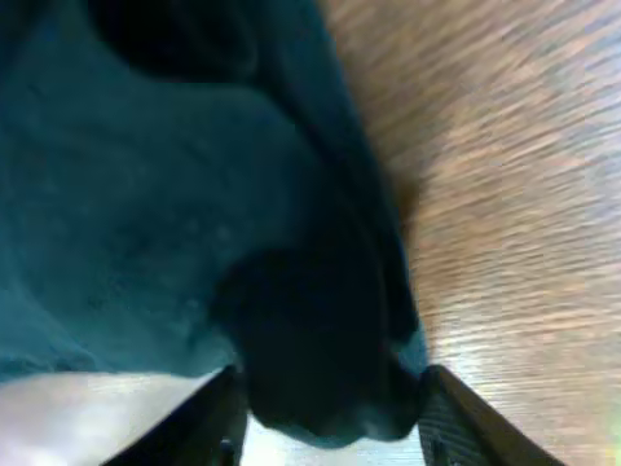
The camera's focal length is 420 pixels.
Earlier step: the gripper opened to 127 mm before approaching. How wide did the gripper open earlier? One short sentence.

The gripper opened to 127 mm.

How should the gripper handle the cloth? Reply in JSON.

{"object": "dark teal cloth", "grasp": "pinch an edge or fold", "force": "gentle", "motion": "lift slowly to avoid snagging"}

Where along the depth axis is point (360, 294), counting from the camera? Roughly is fine. Use a full sentence.

The camera sees point (360, 294) at a depth of 93 mm.

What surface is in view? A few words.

A brown wood-grain surface

Which is closer: point (445, 188), the spot at (117, 194)? Use a full sentence.

Looking at point (445, 188) and the spot at (117, 194), what sits nearer the lens is point (445, 188).

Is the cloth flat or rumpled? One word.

Rumpled

Depth comparison between point (202, 205) and point (373, 79): which is farther? Use a full sentence.

Comparing how far point (202, 205) and point (373, 79) are from the camera, the farther is point (202, 205).

Please tell me the depth of point (533, 427) as seen from the camera. Roughly is fine. Use a full sentence.

Measured from the camera, point (533, 427) is 114 mm away.

